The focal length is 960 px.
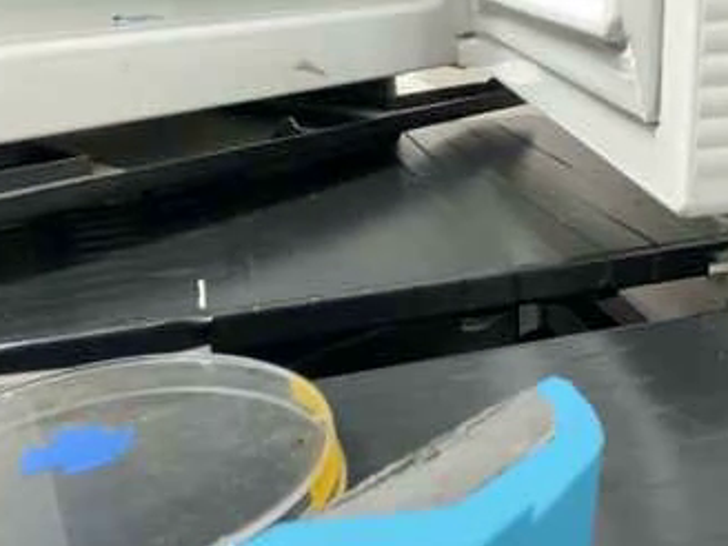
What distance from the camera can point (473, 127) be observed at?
1.788ft

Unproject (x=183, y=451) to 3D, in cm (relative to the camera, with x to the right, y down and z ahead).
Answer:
(-3.5, 3.5, 19.2)

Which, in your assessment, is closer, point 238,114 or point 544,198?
point 544,198

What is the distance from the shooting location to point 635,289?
331 mm

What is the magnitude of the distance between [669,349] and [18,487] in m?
0.150

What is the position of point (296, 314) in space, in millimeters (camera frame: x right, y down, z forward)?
(-21, 13, 307)

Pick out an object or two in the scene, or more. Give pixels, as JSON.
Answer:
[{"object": "clear round dish", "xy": [56, 509]}]

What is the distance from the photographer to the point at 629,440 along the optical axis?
7.76 inches

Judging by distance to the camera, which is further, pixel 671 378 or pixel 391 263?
pixel 391 263

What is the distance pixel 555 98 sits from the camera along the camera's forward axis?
357 mm

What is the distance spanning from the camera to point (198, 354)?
0.992 feet

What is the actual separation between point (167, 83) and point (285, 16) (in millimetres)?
76

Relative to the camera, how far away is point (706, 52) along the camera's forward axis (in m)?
0.222

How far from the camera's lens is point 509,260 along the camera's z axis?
1.058 feet

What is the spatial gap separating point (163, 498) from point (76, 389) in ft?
0.180

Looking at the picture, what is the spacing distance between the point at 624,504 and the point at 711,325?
0.286 feet

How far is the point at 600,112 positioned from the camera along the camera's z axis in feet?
0.971

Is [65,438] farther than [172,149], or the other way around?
[172,149]
